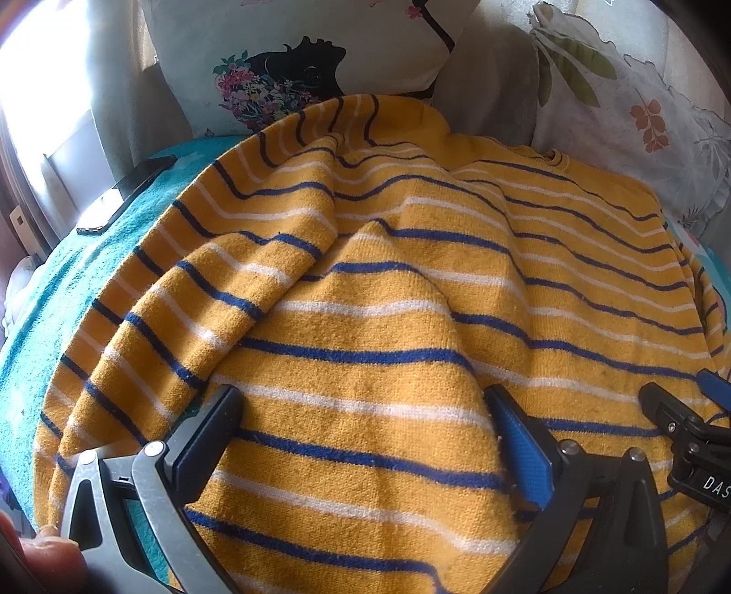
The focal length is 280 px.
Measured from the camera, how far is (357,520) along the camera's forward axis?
0.075 metres

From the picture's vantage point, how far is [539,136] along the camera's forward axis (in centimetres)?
26.1

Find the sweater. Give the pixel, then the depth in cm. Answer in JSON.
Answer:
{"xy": [411, 320], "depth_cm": 10.3}

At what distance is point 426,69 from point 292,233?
24.4 centimetres

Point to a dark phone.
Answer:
(124, 197)

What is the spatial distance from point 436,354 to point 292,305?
0.209ft

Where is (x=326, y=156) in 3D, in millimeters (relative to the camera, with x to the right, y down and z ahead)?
(-24, -101, 170)

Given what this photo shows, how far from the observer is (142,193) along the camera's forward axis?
23.5 cm

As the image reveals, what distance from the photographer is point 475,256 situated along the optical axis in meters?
0.129

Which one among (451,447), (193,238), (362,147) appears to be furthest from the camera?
(362,147)

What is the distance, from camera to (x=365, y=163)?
0.188 m

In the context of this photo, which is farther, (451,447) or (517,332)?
(517,332)

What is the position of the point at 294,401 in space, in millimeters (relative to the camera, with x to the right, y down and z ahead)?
(-26, 37, 101)

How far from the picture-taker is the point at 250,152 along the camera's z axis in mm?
176

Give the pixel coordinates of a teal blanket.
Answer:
[69,283]

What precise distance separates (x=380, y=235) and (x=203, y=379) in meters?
0.106

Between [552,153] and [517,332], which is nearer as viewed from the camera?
[517,332]

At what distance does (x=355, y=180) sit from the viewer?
0.186 meters

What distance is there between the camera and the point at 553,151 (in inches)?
10.26

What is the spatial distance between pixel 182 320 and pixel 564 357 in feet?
0.602
